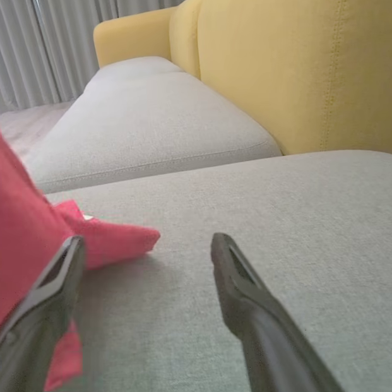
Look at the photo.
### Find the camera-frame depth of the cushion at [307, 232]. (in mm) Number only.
281

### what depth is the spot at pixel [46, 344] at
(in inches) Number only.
2.6

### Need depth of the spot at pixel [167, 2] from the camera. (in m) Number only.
3.263

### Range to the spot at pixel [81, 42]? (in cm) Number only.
324.2

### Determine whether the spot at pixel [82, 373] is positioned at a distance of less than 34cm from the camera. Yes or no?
Yes.

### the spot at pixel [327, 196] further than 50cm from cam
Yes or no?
No.

